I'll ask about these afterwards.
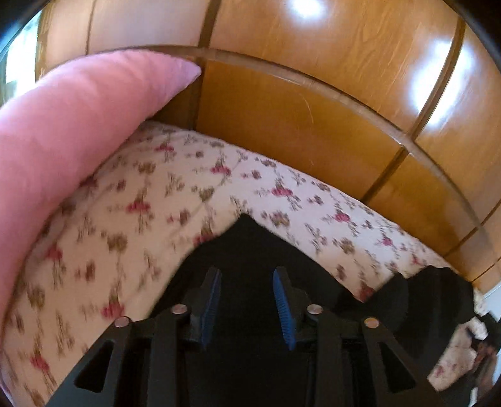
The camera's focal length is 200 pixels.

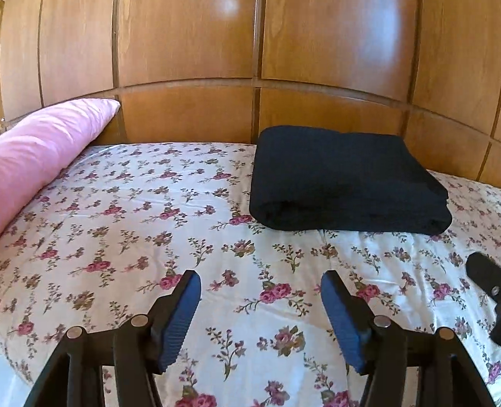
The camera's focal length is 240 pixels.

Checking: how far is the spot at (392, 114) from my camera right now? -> 0.474 meters
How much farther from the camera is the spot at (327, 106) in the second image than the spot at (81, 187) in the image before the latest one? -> 0.319 meters
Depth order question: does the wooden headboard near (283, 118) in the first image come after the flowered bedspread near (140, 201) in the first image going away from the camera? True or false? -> true
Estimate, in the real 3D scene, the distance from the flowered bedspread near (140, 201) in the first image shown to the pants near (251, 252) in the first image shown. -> 0.126 meters
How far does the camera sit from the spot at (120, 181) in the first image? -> 0.191 meters
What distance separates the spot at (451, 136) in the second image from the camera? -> 0.470 meters
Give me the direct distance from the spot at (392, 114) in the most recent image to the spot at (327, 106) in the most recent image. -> 0.172 meters
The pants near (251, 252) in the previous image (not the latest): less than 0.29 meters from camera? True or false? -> true
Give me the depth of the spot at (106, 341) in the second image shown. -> 0.063 meters
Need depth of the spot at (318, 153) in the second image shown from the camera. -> 0.342 meters
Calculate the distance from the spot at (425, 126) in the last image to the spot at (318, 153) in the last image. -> 0.399 meters
